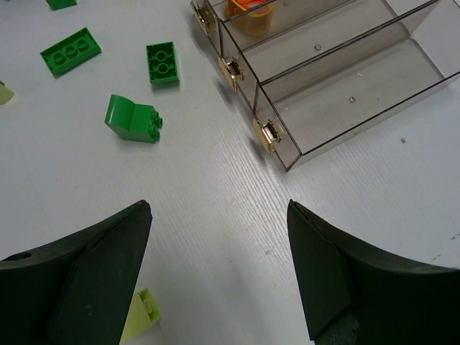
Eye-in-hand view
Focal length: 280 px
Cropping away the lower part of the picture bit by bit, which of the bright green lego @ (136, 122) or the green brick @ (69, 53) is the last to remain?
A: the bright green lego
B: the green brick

B

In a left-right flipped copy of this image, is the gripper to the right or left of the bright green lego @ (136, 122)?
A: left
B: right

A

